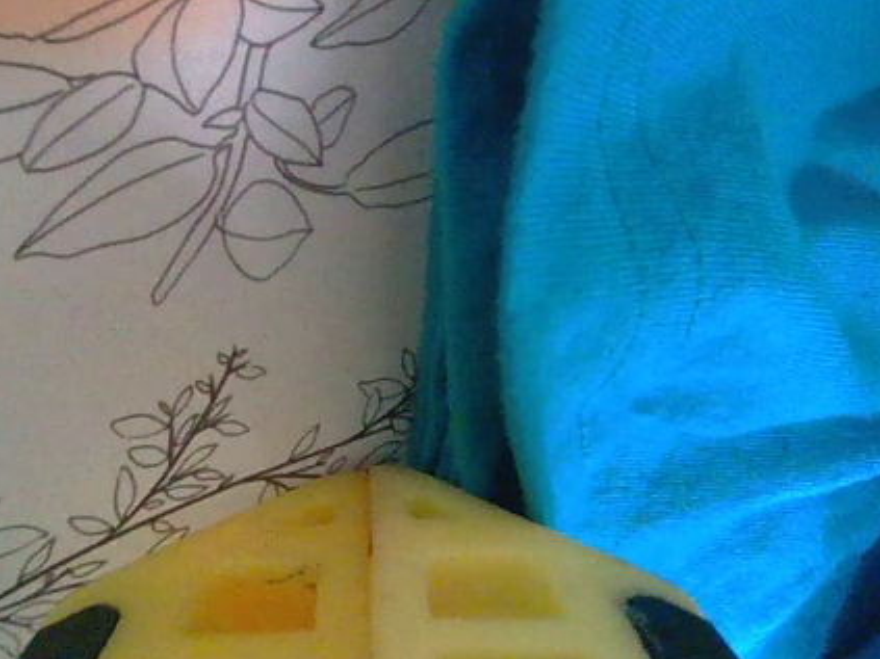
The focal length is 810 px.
> Shift the hand to face the cloth at (720, 277): how much over and up or down? Roughly is fine.
right 4cm, then up 2cm
